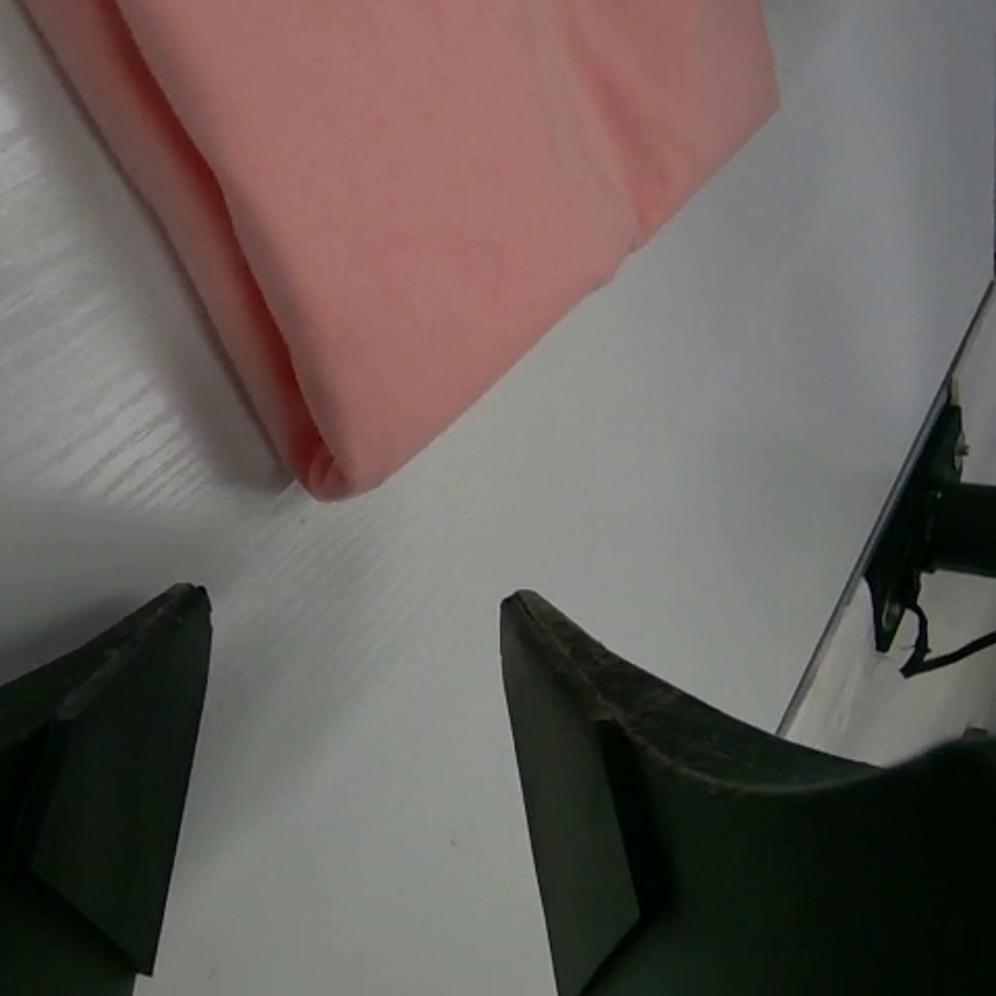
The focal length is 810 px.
Prompt: How far does the pink cloth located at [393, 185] sit to either side of the jaws? I need it in m.
Response: 0.007 m to the right

Prompt: How far does the arm still need to advance before the fingertips are even with the pink cloth? I need it in m.
Response: about 0.071 m

